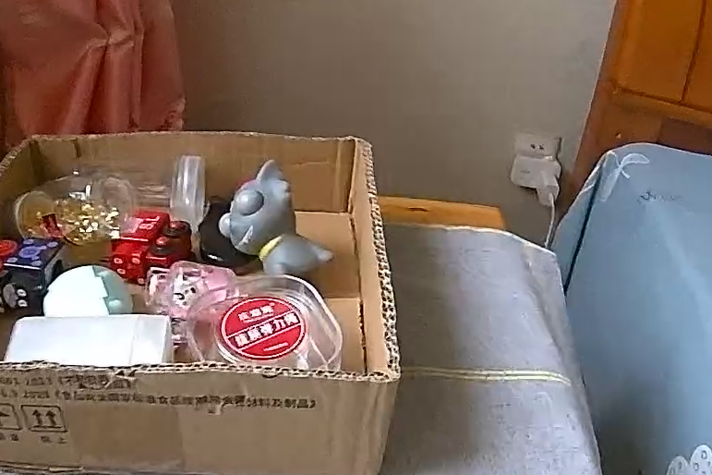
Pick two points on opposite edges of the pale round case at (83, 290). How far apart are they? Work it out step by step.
Physical span ~ 5.0 cm
Edges: (46, 292), (129, 289)
Span in pixels = sqrt((129 - 46)**2 + (292 - 289)**2) = 83 px
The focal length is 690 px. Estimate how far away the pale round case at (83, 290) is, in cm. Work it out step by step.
Depth = focal length * physical span / span in pixels = 690 * 5.0 / 83 = 41.6 cm
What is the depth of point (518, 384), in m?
0.407
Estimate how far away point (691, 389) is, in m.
0.655
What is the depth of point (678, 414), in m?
0.672
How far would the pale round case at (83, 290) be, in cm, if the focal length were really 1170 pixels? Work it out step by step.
Depth = focal length * physical span / span in pixels = 1170 * 5.0 / 83 = 70.5 cm
